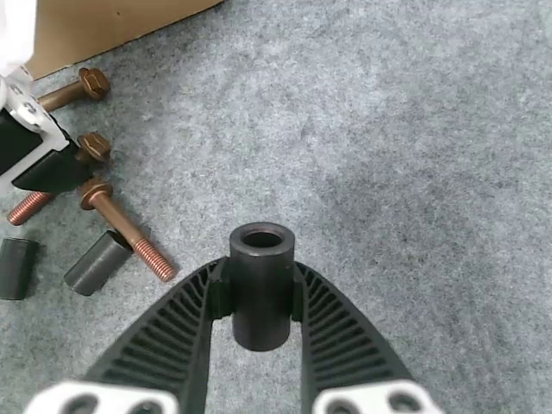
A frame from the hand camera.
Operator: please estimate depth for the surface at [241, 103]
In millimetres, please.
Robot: 240 millimetres
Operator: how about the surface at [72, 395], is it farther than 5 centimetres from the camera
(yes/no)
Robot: Yes
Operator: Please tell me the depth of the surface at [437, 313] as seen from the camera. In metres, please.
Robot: 0.20 metres
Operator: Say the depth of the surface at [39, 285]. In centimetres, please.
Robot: 23 centimetres
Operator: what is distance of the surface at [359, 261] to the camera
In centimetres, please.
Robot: 21 centimetres
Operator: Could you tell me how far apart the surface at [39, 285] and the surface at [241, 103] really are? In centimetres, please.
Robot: 16 centimetres
